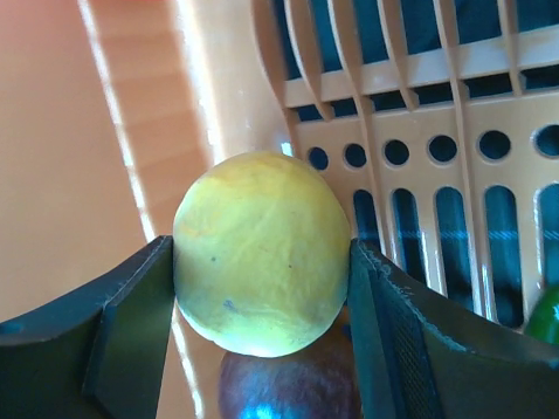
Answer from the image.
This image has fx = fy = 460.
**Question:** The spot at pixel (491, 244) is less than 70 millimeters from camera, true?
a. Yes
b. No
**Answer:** b

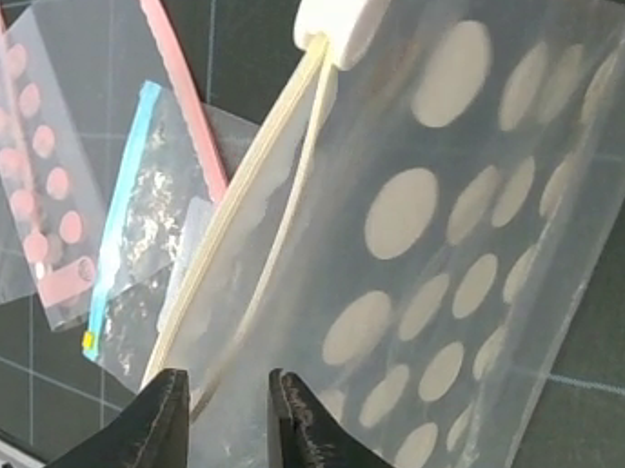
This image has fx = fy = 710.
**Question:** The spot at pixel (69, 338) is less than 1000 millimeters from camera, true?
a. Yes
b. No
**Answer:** a

